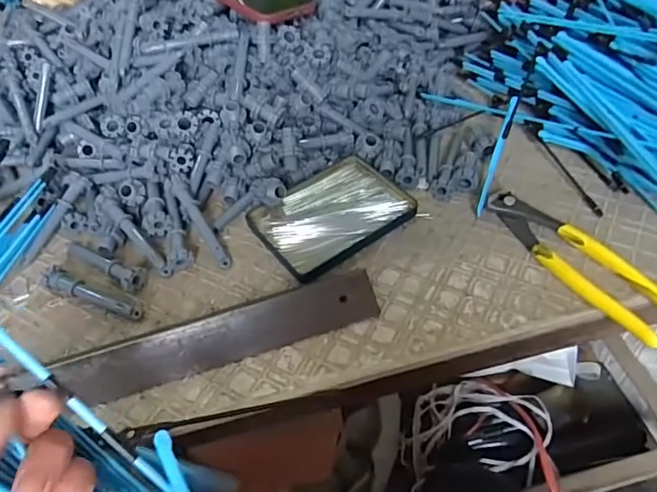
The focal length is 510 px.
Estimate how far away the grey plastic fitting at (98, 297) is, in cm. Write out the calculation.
Opposite edges: (44, 274), (139, 320)
Real span ≈ 8.5 cm
Span in the image = sqrt((139 - 44)^2 + (320 - 274)^2) = 106 px
Distance = focal length * real span / span in the image = 510 * 8.5 / 106 = 40.9 cm
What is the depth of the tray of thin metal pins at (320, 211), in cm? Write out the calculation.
Opposite edges: (272, 254), (390, 180)
Real span ≈ 12.4 cm
Span in the image = sqrt((390 - 272)^2 + (254 - 180)^2) = 139 px
Distance = focal length * real span / span in the image = 510 * 12.4 / 139 = 45.5 cm
